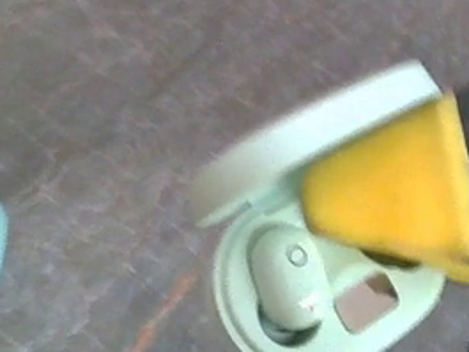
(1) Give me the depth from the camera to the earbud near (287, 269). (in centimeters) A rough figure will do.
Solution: About 14 cm from the camera.
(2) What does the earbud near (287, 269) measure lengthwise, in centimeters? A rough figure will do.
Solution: That's around 2 cm.
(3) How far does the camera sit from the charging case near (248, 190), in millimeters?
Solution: 127 mm or so.
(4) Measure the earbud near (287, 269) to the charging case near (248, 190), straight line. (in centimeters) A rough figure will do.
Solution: They're about 2 cm apart.
